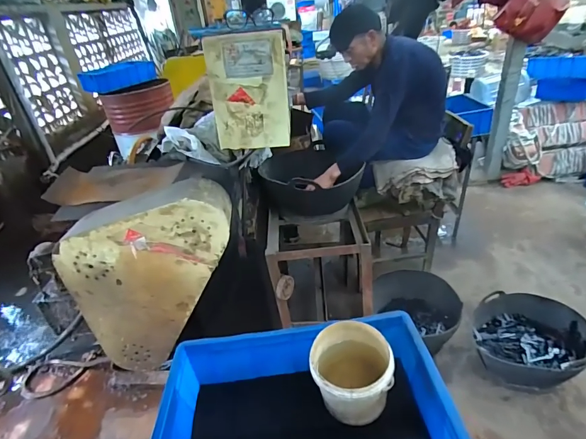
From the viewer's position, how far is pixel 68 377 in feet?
5.597

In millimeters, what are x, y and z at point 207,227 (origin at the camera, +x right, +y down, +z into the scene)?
(-269, 24, 1132)

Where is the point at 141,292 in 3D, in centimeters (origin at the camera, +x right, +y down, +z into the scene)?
(-52.2, 25.2, 124.2)

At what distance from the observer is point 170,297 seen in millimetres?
1269

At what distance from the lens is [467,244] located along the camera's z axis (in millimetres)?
2343

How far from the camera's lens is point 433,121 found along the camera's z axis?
63.02 inches

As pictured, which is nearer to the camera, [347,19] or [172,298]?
[172,298]

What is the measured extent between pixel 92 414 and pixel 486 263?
7.167 ft

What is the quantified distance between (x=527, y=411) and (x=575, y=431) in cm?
14.5

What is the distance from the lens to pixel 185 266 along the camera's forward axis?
47.96 inches

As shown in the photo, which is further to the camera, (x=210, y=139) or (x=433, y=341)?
(x=433, y=341)

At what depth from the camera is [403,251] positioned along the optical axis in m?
2.356

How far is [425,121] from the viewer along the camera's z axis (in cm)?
157.5

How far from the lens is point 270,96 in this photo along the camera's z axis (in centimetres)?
98.0

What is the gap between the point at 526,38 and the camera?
2286 millimetres

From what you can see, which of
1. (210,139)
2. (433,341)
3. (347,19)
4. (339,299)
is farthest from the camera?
(339,299)

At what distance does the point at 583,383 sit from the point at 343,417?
1247 mm

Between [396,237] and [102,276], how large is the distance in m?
1.728

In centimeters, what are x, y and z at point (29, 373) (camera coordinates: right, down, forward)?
(-129.2, 75.4, 175.7)

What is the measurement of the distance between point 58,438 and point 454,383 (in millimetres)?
1636

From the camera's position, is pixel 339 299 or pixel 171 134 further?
pixel 339 299

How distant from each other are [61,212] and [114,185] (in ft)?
0.711

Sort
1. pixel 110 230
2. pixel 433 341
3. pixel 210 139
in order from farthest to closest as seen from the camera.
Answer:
pixel 433 341 > pixel 210 139 > pixel 110 230
